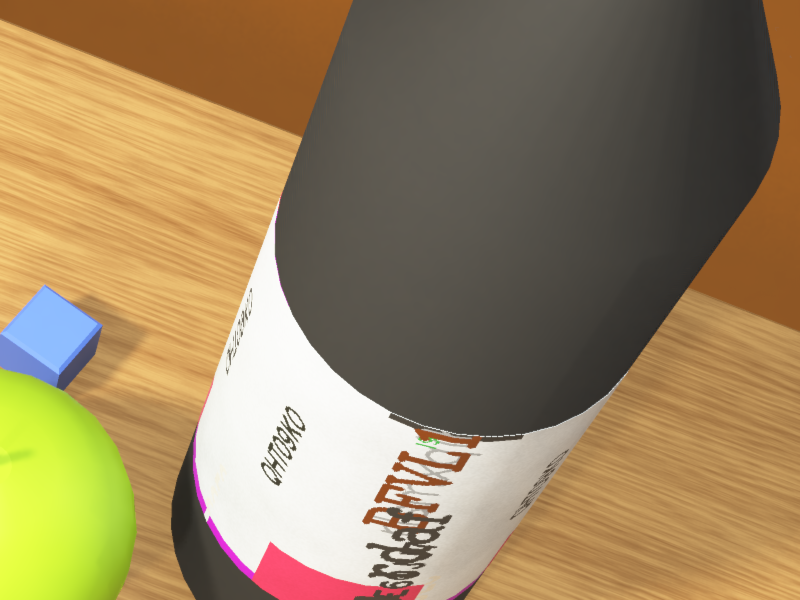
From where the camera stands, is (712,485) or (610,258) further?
(712,485)

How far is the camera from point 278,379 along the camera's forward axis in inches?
19.89

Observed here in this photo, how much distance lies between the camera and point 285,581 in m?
0.567

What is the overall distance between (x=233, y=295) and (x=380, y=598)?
0.133 m

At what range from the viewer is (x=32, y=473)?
1.776ft

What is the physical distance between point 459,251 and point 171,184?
26.8cm

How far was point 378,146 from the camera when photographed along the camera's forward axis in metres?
0.421

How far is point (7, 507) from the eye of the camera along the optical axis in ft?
1.758

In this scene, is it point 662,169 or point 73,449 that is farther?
point 73,449

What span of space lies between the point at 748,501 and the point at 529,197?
0.286 m

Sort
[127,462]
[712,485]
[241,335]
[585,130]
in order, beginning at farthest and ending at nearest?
[712,485] > [127,462] > [241,335] > [585,130]

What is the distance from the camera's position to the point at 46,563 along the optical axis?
0.538 meters

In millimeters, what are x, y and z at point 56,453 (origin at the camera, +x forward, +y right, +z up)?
(547, -84, -38)

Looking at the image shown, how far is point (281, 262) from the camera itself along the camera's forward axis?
48.6 cm

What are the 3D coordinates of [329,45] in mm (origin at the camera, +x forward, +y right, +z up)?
(1601, -50, 182)

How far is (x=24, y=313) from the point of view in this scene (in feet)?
2.039

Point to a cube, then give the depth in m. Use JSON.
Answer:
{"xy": [49, 339], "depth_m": 0.620}

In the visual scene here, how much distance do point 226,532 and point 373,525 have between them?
0.061 m
